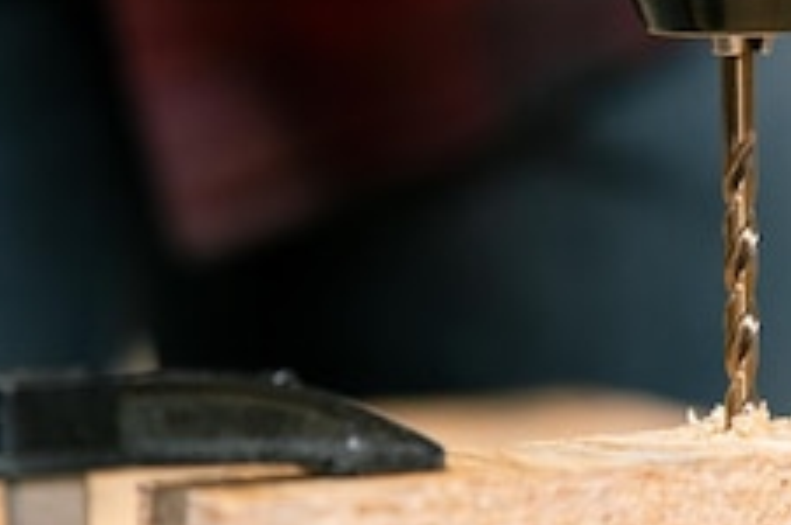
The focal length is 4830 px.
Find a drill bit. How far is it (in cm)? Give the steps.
Location: (740, 225)
Edges: (733, 425), (736, 36)
Size in pixels = √((736 − 733)² + (425 − 36)²) = 389 px
Real size ≈ 6.7 cm
Depth = focal length × real size ÷ size in pixels = 4830 × 6.7 ÷ 389 = 83.2 cm
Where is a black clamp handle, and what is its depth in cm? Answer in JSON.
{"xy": [183, 425], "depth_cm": 77.4}
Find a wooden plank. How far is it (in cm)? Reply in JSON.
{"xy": [680, 505], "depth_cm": 78.3}
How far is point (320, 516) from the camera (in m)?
0.76
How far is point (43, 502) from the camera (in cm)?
77.0
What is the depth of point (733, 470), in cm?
78.9
